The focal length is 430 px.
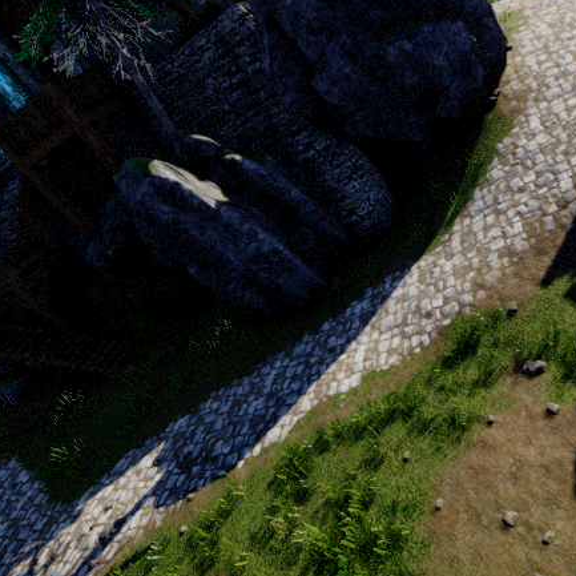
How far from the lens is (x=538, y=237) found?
9.07 m

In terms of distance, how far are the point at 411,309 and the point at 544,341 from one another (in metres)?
3.26

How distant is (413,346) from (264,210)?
685 centimetres

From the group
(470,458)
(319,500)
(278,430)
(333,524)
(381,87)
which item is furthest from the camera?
(381,87)

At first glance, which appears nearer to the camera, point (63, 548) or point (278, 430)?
point (278, 430)

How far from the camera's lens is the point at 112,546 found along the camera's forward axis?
10.3 meters

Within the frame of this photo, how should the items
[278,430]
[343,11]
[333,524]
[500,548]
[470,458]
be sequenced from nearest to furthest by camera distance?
[500,548], [470,458], [333,524], [278,430], [343,11]

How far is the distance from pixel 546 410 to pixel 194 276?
10925 millimetres

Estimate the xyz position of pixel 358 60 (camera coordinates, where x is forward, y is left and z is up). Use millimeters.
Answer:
(11370, -1950, 6155)

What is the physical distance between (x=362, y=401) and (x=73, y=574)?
7791 millimetres

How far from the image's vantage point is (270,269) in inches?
517

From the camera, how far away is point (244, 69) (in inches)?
545

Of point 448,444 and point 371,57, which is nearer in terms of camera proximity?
point 448,444

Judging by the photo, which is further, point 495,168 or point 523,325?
point 495,168

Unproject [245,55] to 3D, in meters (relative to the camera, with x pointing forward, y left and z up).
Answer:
(13.46, 1.26, 7.27)

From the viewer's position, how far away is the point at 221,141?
50.8ft

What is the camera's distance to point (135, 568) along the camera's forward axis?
933 centimetres

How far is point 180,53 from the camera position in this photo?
1462 cm

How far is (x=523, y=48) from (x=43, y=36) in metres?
14.4

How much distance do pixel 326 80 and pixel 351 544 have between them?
11.1 metres

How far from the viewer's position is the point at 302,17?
10749mm

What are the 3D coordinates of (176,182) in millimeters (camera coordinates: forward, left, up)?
(12044, 3005, 2891)

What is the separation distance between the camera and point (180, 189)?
12.1 metres
